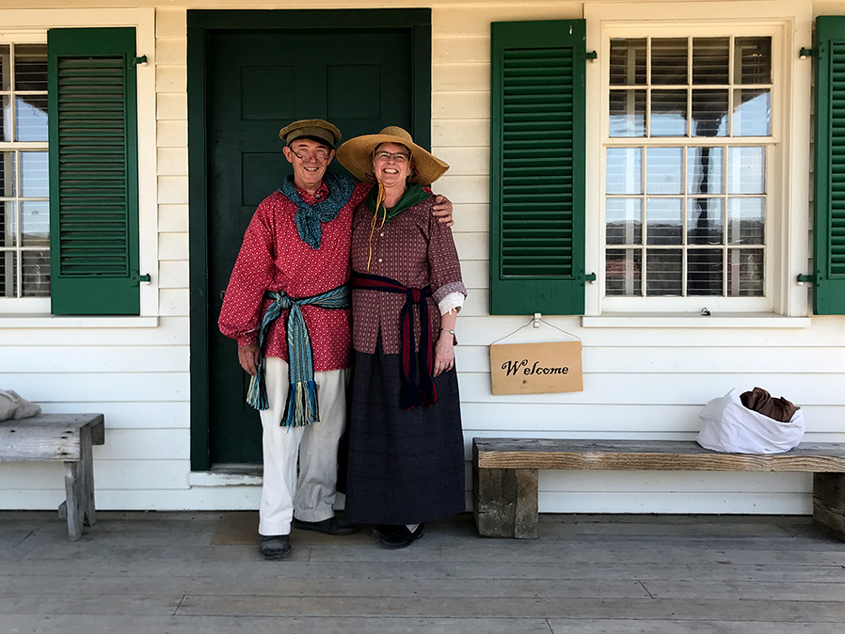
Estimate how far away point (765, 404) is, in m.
3.180
